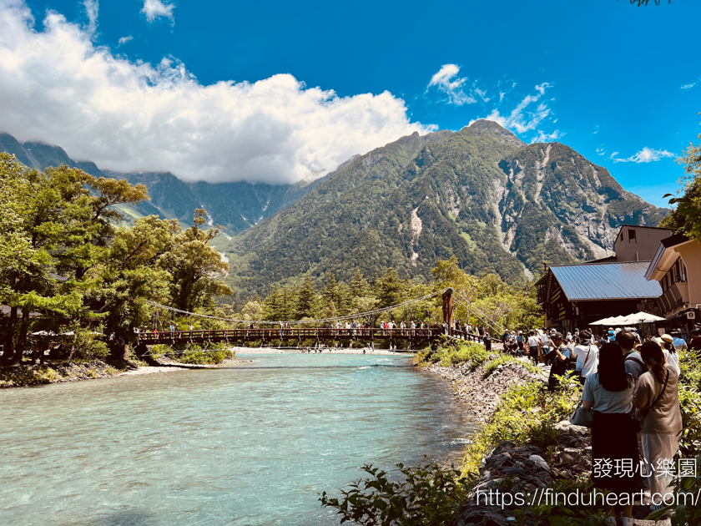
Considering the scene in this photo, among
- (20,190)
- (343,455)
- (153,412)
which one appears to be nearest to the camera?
(343,455)

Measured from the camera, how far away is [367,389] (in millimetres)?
21781

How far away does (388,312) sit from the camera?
70.7 m

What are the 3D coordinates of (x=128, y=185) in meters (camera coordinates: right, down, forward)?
(-16.45, -5.73, 31.88)

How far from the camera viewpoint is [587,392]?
438cm

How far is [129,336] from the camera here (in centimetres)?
3156

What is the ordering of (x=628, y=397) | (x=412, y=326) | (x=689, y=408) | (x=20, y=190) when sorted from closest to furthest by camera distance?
1. (x=628, y=397)
2. (x=689, y=408)
3. (x=20, y=190)
4. (x=412, y=326)

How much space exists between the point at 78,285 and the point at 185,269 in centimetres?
1550

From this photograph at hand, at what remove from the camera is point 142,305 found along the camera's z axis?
3000cm

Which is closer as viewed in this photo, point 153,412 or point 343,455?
point 343,455

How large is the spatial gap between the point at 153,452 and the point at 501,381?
1240 centimetres

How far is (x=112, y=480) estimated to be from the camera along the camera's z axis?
8.84 m

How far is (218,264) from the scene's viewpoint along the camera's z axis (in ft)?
136

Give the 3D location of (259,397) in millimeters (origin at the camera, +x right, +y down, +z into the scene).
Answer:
(-4156, 6185, 19703)

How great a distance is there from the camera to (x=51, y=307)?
906 inches

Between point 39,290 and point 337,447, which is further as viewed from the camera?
point 39,290

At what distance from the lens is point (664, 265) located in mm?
22516

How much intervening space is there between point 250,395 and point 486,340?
1426 cm

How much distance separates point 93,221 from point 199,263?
12068 millimetres

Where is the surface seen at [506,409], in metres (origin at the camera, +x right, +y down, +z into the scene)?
(3.69, 3.48, 10.19)

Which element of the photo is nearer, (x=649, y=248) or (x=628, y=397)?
(x=628, y=397)

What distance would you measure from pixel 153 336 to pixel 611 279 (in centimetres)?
3548

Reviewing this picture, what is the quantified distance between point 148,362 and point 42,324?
39.7 feet
